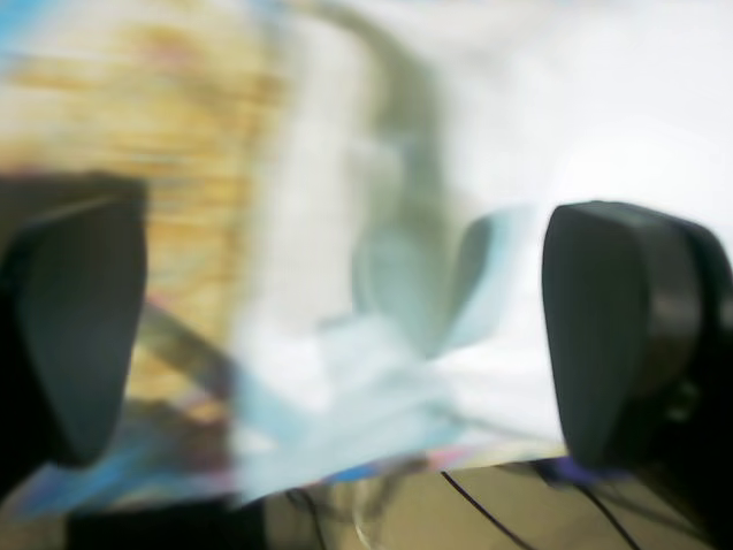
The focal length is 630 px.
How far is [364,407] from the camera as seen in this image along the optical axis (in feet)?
0.62

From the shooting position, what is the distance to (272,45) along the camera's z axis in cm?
15.9

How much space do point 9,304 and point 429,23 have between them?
13.2 centimetres

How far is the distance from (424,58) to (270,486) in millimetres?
131

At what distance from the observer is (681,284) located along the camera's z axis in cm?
7.2

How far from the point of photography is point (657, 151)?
0.20 metres

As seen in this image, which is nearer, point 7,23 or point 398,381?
point 7,23

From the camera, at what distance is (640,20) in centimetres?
18.4

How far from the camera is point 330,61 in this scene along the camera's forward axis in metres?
0.16

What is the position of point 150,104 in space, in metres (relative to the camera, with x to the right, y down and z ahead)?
(-0.054, -0.042, 0.155)

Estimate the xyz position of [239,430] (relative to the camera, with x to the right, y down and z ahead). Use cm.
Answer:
(-3.7, 4.5, 18.1)

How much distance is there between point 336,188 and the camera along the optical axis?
0.564 feet

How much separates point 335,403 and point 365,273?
0.04m

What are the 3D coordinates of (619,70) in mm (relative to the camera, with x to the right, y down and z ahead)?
(75, -61, 186)

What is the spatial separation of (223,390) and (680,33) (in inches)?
6.76

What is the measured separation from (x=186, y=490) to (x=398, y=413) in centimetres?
6.6

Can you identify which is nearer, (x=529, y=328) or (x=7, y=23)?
(x=7, y=23)

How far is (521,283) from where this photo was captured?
0.629 feet

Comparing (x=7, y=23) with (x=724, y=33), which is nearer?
(x=7, y=23)

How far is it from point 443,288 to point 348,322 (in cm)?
3.0

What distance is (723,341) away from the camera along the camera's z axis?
0.232 feet
